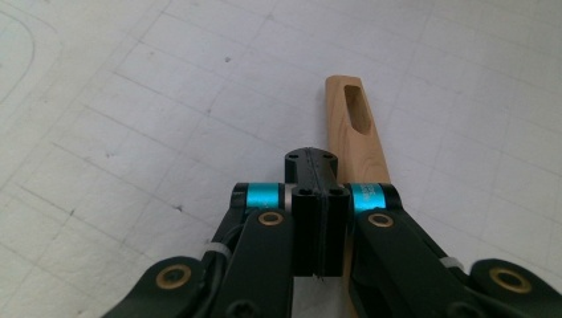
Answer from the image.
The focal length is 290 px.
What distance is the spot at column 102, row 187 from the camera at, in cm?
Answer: about 11.2 centimeters
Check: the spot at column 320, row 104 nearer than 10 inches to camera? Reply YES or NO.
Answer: YES
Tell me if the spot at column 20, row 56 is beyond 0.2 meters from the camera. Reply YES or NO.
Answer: NO
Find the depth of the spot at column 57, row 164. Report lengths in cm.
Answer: about 11.5 centimeters
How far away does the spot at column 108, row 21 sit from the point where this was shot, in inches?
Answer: about 5.4 inches
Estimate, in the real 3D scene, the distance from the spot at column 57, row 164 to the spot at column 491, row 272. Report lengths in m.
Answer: about 0.144 meters
